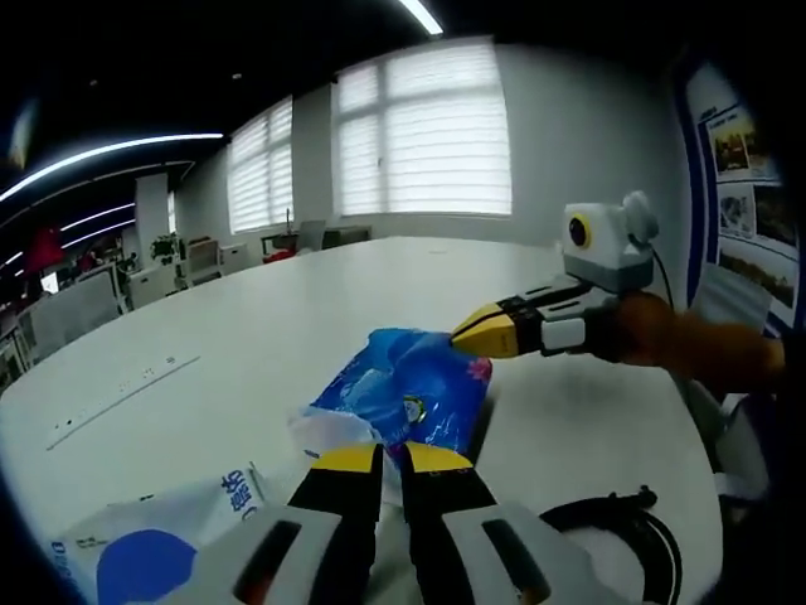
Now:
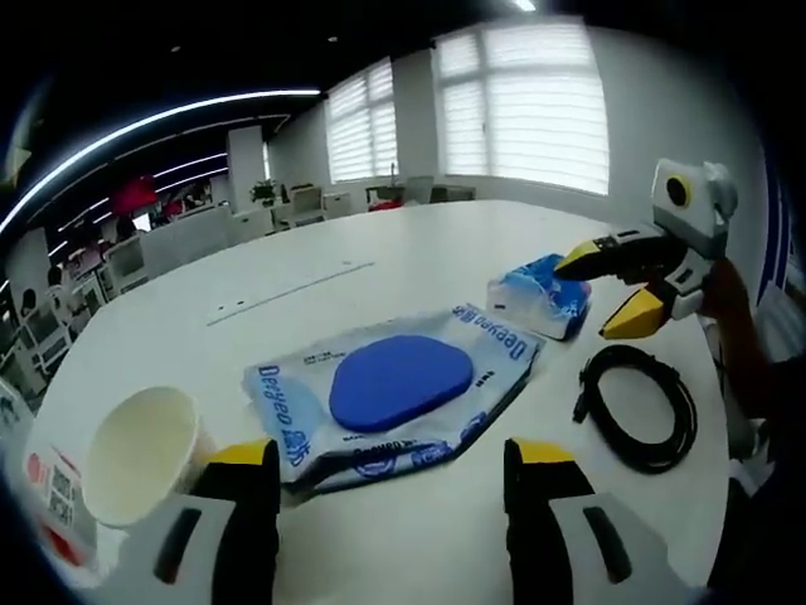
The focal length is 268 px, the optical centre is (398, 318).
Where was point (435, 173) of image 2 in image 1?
[329, 216]
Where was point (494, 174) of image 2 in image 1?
[391, 210]
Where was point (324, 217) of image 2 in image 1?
[221, 272]
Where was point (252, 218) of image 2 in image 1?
[151, 278]
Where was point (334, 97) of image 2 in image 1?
[237, 141]
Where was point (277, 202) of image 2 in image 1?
[175, 259]
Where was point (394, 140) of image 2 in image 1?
[290, 184]
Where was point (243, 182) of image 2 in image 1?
[148, 235]
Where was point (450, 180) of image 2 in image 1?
[345, 222]
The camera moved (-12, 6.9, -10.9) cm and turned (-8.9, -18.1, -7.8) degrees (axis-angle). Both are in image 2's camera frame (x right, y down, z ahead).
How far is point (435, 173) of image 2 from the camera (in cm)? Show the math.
Same point in image 1: (329, 216)
Lens distortion: too large to triangulate
Depth ≈ 254.3 cm
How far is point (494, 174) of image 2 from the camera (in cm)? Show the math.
Same point in image 1: (391, 210)
Lens distortion: too large to triangulate
Depth ≈ 211.4 cm
